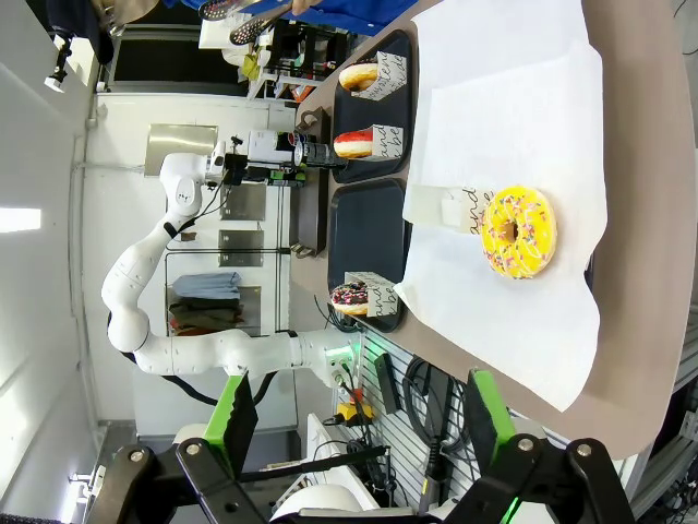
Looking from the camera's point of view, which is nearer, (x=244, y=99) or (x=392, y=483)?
(x=392, y=483)

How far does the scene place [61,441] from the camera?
9.480 ft

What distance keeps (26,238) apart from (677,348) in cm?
382.6

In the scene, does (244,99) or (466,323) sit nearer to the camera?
(466,323)

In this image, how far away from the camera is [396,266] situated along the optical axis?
65.8cm

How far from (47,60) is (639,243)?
4103mm

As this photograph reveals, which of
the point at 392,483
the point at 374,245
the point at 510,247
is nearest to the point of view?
the point at 510,247

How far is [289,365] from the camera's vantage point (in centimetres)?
115.1

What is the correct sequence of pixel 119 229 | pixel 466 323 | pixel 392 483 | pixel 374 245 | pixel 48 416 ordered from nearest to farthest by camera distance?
pixel 466 323, pixel 374 245, pixel 392 483, pixel 48 416, pixel 119 229

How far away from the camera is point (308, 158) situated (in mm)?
779

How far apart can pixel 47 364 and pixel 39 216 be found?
136.7cm

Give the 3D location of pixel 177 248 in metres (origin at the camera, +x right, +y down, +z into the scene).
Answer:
(-1.990, -0.247, 4.257)

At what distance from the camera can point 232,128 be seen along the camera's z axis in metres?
4.323

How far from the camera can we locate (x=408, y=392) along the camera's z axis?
87.2cm

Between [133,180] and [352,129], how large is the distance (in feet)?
13.514

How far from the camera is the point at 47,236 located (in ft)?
9.740

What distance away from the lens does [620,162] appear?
0.281 metres

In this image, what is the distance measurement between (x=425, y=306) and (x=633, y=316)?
0.920ft

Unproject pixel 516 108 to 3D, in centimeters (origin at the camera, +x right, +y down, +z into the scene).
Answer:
(18.0, -17.4, 37.6)

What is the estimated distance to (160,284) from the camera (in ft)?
13.869

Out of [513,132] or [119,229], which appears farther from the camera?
[119,229]

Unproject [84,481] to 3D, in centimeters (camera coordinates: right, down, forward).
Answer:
(-275.2, 220.0, 300.0)

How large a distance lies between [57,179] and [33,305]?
4.216ft
